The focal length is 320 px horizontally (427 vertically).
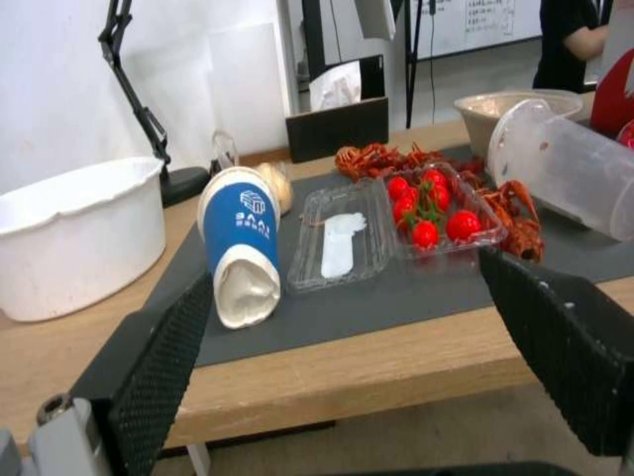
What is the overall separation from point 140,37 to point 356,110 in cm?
52.8

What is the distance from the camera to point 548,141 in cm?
33.7

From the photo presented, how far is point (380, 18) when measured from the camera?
4.205 feet

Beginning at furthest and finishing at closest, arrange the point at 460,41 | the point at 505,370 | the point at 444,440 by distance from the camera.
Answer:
the point at 460,41 → the point at 444,440 → the point at 505,370

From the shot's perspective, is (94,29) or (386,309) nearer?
(386,309)

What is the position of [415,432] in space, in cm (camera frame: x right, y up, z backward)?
(33.4, -48.9, -109.6)

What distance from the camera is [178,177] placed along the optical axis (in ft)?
2.303

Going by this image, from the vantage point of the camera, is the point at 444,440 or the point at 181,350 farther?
the point at 444,440

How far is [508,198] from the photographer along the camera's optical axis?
343 mm

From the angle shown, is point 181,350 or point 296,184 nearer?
point 181,350

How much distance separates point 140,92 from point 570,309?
0.917 m

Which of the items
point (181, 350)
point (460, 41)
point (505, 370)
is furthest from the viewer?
point (460, 41)

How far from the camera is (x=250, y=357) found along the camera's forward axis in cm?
26.4

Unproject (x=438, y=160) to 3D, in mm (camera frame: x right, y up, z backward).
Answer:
(174, 88, -462)

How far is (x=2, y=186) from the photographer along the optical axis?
2.767 ft

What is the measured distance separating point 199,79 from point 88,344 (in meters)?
0.603

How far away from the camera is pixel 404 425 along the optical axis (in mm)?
1123

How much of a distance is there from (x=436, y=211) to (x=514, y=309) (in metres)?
0.285

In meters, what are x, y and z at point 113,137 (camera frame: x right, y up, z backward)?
(-0.526, 0.200, -0.818)

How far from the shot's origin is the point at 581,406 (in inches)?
2.98

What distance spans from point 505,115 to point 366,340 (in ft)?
0.931

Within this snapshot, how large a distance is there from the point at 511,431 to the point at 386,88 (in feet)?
7.367

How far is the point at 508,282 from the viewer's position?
10.3cm
